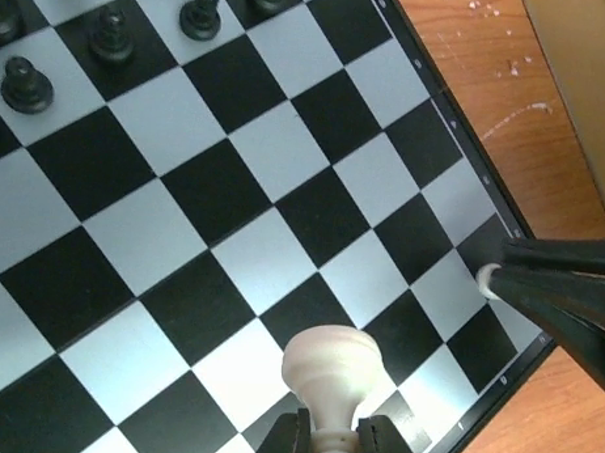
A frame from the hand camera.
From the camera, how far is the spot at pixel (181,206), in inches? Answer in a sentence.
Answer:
The camera is separated from the spot at pixel (181,206) by 7.7 inches.
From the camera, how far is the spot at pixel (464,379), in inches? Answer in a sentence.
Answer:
The camera is separated from the spot at pixel (464,379) by 9.0 inches.
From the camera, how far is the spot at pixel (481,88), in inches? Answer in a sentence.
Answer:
The camera is separated from the spot at pixel (481,88) by 10.8 inches.
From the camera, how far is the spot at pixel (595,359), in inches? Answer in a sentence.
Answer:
The camera is separated from the spot at pixel (595,359) by 7.6 inches.
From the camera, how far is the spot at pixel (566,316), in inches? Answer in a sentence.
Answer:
The camera is separated from the spot at pixel (566,316) by 7.8 inches.
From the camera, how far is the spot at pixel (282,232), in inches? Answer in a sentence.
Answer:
The camera is separated from the spot at pixel (282,232) by 8.2 inches.
